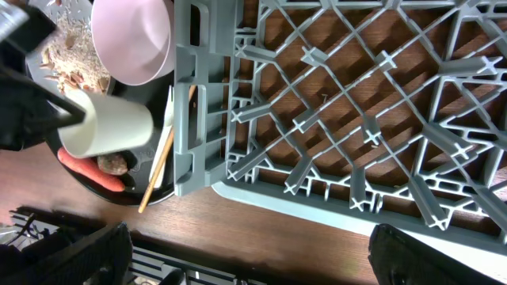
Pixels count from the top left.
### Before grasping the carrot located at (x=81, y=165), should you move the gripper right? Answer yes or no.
no

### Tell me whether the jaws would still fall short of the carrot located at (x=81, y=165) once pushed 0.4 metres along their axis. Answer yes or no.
no

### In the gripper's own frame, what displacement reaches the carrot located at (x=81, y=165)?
left: 0.278 metres, then down: 0.137 metres, then forward: 0.288 metres

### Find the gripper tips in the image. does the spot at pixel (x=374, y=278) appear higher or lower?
lower

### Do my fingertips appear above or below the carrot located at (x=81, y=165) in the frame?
below

